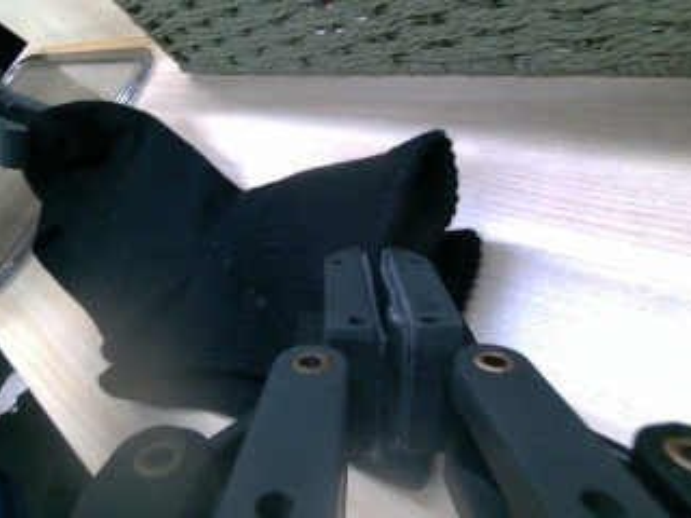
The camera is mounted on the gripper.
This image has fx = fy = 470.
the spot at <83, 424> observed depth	20 centimeters.
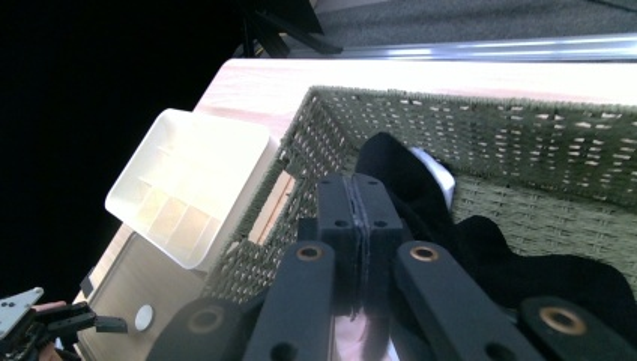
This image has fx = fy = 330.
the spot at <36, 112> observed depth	108 centimeters.
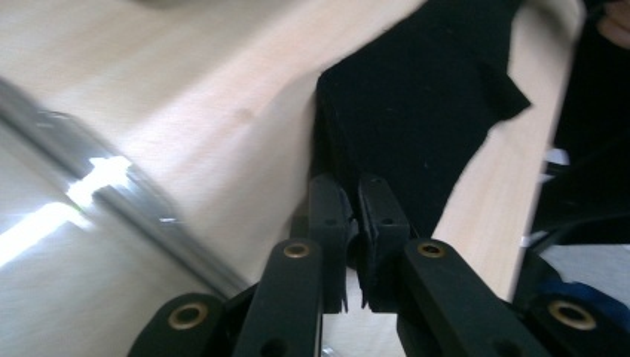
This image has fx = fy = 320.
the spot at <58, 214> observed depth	8 centimeters.
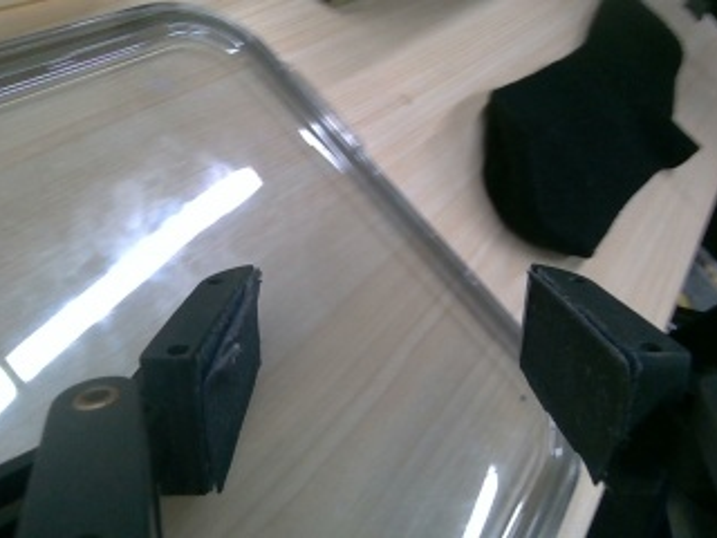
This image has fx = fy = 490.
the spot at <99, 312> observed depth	12 centimeters.
